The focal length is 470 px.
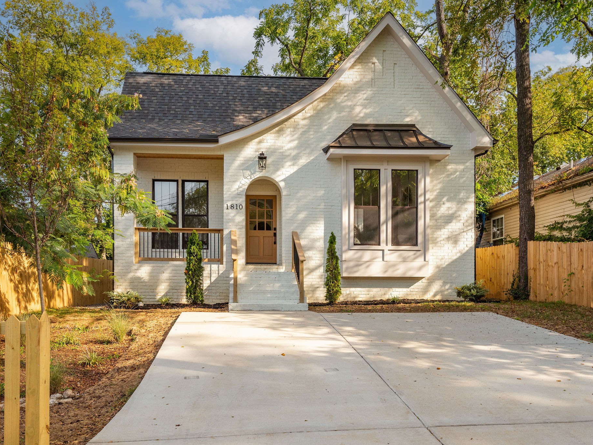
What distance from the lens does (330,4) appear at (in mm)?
24504

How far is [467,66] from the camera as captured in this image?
1475 cm

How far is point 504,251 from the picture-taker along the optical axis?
14521 millimetres

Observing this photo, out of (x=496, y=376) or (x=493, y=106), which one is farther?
(x=493, y=106)

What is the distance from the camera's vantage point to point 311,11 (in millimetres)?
24730

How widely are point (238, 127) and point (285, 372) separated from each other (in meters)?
9.23

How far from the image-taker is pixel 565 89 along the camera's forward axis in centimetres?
1373

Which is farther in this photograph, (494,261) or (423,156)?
(494,261)

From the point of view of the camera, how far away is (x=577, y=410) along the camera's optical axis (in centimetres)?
437

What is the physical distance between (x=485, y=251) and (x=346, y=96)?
7.52m

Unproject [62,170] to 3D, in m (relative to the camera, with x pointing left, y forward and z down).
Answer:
(3.49, 7.12, -0.78)

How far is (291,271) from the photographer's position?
12.4 meters

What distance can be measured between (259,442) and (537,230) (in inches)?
769

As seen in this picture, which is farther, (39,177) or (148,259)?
(148,259)

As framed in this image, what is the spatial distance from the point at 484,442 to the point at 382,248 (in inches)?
338

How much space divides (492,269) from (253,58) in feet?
60.1

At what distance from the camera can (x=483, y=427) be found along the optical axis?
3.97m

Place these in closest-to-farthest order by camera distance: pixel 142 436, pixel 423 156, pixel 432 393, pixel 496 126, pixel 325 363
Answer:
1. pixel 142 436
2. pixel 432 393
3. pixel 325 363
4. pixel 423 156
5. pixel 496 126

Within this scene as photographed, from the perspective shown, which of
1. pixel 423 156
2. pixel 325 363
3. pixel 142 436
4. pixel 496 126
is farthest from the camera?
pixel 496 126

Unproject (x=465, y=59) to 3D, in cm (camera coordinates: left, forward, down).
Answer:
(-459, 1285, -443)

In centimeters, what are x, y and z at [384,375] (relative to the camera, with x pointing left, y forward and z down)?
(-101, 542, 175)

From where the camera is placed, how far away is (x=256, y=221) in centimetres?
1395

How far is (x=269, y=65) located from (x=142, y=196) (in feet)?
67.3
